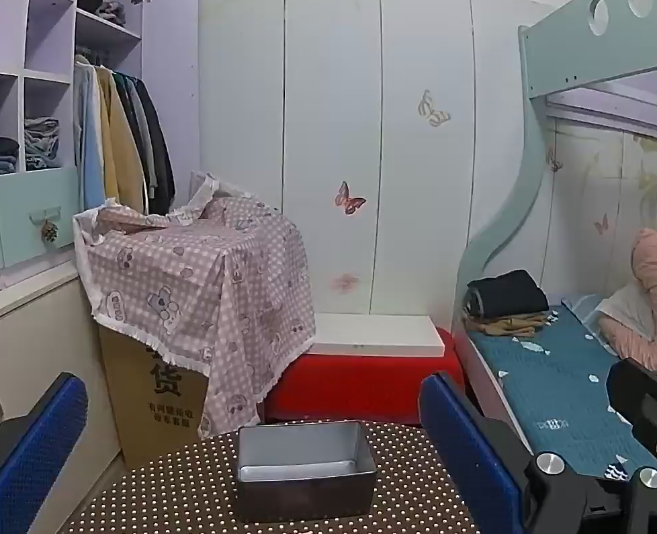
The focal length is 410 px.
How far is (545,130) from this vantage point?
1569mm

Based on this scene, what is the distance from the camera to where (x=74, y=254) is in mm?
1112

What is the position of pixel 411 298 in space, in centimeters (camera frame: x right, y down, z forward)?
(36.9, 13.8, 181.4)

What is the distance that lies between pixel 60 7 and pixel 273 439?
1402 millimetres

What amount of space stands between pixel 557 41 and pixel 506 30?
37.7 centimetres

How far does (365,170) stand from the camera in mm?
1676

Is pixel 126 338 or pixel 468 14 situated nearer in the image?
pixel 126 338

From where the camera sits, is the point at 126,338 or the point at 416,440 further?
the point at 126,338

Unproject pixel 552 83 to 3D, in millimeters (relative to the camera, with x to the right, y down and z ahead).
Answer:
(878, -669, 1298)

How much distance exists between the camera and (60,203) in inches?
40.43

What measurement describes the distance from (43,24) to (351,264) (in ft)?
5.02

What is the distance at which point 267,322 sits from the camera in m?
1.27

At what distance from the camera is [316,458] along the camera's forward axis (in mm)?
473

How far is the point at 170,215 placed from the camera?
4.769 ft

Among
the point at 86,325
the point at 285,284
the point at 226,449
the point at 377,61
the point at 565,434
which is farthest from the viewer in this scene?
the point at 377,61

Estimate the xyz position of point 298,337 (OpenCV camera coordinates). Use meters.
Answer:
(-0.106, 0.259, 1.511)

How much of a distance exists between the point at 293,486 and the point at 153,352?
0.87m

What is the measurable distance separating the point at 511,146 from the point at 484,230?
1.245ft

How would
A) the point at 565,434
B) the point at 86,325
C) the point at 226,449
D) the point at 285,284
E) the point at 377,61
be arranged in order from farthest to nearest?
the point at 377,61
the point at 285,284
the point at 86,325
the point at 565,434
the point at 226,449

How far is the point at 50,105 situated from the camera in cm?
103.4

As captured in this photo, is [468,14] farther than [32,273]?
Yes

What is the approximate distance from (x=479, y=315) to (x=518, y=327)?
17.0cm

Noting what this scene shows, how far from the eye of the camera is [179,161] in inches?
62.76
